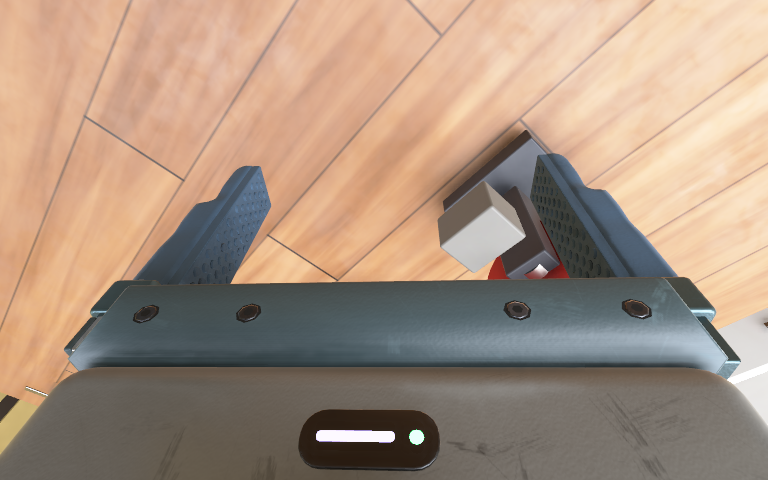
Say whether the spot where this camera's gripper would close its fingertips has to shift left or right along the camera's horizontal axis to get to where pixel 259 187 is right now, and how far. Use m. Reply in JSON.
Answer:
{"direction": "left", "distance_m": 0.056}

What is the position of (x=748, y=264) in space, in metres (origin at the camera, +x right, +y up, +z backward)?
(0.441, -0.030, -0.469)

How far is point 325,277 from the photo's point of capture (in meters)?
0.517

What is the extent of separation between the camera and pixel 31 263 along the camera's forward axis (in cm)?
53.0

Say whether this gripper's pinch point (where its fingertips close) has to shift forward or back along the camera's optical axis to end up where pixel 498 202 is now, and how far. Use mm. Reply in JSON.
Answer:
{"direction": "forward", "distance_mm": 91}

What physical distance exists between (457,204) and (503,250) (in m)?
0.045

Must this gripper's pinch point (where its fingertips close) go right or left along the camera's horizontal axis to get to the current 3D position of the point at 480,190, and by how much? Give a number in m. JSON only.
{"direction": "right", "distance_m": 0.059}

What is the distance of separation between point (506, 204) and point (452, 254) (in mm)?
51

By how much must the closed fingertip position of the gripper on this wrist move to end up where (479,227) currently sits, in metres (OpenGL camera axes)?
(0.056, -0.016, -0.085)

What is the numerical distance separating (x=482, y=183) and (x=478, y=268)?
0.191 ft

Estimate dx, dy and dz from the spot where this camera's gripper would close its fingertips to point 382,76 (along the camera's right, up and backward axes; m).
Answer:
(-0.007, 0.128, -0.200)

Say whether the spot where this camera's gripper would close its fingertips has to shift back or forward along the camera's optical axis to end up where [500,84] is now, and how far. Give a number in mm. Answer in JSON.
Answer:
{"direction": "forward", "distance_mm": 199}

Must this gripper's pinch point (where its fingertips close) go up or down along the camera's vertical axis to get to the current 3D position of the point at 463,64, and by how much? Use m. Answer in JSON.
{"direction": "up", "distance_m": 0.135}

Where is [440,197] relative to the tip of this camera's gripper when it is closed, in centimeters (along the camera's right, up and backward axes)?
(5.8, 2.3, -27.4)

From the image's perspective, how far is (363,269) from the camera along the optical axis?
50.5 cm

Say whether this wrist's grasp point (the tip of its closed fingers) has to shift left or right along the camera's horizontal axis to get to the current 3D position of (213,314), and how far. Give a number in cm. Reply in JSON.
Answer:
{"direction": "left", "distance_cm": 3.8}

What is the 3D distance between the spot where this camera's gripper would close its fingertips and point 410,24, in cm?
23.8

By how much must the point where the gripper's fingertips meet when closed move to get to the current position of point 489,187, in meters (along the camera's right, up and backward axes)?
(0.066, 0.011, -0.100)

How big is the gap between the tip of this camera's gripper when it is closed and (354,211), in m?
0.294

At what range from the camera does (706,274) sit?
0.481m
